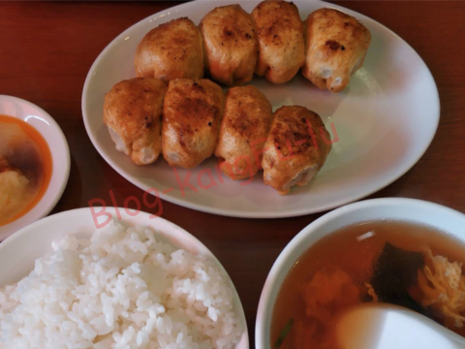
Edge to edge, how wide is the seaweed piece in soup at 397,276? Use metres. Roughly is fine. 0.03
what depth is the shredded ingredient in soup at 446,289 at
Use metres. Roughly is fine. 0.26
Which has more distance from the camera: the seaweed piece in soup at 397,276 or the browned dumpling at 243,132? browned dumpling
